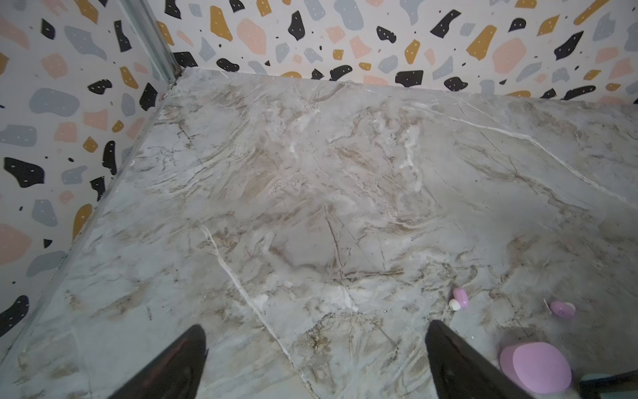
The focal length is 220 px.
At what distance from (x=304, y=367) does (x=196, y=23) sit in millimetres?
578

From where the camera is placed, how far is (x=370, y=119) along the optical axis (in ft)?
1.400

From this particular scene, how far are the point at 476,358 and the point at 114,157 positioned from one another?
562 millimetres

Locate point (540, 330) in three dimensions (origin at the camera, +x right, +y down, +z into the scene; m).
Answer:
(0.272, 0.135, 0.267)

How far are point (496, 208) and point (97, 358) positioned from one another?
555 millimetres

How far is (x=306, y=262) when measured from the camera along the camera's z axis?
0.986ft

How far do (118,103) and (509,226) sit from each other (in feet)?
2.256

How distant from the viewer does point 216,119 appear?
42.0 centimetres

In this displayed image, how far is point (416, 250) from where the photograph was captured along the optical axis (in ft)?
1.016

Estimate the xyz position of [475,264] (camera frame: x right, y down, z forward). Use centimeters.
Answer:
(21.8, 6.8, 30.3)

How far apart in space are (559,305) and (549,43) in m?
0.431

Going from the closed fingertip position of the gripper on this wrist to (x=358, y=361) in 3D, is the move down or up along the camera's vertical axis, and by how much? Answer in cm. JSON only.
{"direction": "down", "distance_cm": 10.8}

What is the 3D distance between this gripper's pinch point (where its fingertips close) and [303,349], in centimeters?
18.9

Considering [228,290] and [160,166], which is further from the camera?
[160,166]

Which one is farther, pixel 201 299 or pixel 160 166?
pixel 160 166

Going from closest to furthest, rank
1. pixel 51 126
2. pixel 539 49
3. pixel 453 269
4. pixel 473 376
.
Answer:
pixel 473 376 < pixel 453 269 < pixel 51 126 < pixel 539 49

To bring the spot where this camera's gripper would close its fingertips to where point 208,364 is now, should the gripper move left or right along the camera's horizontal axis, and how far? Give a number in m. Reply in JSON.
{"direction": "left", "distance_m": 0.117}

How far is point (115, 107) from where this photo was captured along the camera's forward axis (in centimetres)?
40.6

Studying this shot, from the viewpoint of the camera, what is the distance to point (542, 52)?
0.416m

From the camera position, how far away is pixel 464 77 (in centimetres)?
46.9

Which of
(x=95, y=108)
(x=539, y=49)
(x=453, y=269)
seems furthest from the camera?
(x=539, y=49)

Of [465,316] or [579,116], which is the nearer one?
[465,316]

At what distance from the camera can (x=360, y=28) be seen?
0.417 m

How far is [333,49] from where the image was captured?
1.478 ft

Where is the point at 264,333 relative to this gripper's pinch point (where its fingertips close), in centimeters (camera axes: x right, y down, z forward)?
(-5.9, 8.4, 16.8)

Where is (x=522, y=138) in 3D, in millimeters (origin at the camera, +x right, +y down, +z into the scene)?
(381, -123, 410)
